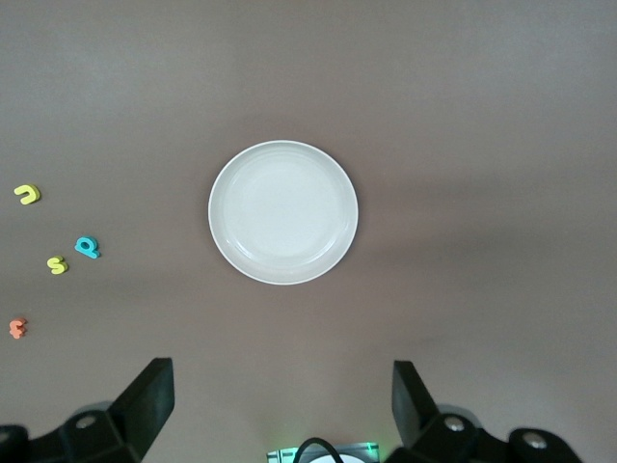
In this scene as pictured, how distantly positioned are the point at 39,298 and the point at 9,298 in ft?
0.14

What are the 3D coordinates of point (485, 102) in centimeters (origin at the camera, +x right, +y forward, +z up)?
(22.7, 48.3, 17.0)

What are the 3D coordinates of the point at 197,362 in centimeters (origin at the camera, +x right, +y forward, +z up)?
(-18.0, 58.9, -20.5)

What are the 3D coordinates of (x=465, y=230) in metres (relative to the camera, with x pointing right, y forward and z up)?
(0.222, 0.535, 0.004)

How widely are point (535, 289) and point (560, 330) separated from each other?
0.298 feet

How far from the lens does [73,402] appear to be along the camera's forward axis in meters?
0.60

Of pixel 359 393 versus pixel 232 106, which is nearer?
pixel 232 106

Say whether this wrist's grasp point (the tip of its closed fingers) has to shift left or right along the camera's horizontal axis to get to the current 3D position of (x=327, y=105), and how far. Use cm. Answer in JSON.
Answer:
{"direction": "right", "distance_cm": 3.2}

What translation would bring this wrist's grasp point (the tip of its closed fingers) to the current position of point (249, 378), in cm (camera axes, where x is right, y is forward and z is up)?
(-8.9, 43.8, -17.6)

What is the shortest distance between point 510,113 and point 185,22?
1.399 feet

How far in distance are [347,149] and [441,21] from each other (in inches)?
7.45

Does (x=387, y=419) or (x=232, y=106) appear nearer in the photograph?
(x=232, y=106)

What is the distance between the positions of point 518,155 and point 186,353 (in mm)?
567

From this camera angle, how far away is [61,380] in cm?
59.1

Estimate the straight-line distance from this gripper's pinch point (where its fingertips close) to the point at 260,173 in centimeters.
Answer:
36.5

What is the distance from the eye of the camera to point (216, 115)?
18.80 inches

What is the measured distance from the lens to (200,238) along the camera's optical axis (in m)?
0.53

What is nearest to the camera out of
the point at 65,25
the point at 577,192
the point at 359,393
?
the point at 65,25

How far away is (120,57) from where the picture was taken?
453mm

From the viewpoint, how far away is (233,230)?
0.52 meters

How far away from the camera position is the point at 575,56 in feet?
1.54

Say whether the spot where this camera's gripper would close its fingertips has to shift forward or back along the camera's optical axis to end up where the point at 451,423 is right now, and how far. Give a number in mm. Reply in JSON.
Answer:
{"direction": "back", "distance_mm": 61}

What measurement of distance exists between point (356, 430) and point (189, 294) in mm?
370

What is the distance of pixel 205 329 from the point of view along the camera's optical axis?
1.877ft

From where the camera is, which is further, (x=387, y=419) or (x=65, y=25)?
(x=387, y=419)

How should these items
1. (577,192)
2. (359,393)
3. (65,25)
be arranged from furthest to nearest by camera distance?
(359,393) > (577,192) > (65,25)

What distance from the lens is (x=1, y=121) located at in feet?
1.54
